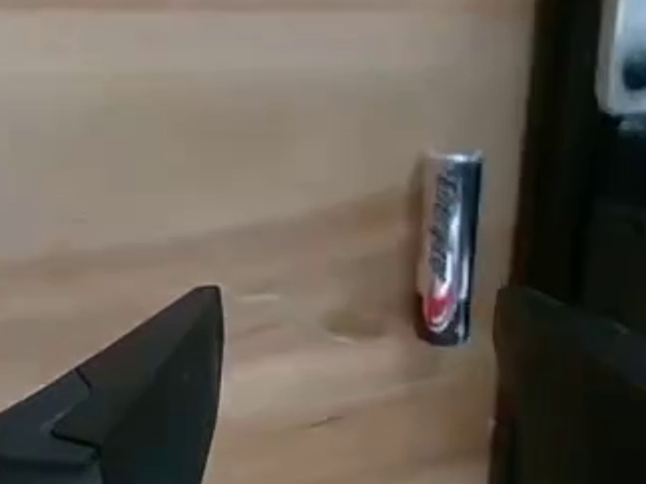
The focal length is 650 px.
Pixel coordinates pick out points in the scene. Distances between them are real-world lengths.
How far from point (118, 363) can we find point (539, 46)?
0.14 meters

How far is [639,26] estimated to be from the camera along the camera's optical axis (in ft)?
0.49

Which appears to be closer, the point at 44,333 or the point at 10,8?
the point at 10,8

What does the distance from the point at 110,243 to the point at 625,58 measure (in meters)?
0.13

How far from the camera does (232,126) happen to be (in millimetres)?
146

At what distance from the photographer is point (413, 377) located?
0.615ft

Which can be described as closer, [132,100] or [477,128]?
[132,100]

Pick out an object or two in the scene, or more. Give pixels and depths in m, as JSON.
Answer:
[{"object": "stray battery", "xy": [449, 243], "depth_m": 0.167}]

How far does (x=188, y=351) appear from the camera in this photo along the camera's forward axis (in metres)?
0.08

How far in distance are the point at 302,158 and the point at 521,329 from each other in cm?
7.5

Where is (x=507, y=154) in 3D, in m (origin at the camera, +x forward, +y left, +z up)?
(0.175, -0.050, 0.024)

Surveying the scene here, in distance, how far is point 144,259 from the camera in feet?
0.49

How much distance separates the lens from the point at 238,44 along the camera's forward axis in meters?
0.14

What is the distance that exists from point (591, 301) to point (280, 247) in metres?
0.07

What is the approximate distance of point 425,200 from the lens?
0.17 metres

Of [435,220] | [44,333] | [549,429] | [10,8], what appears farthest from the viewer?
[435,220]

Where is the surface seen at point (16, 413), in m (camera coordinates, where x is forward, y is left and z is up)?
(0.063, 0.030, -0.017)

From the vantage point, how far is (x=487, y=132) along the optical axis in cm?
17.0
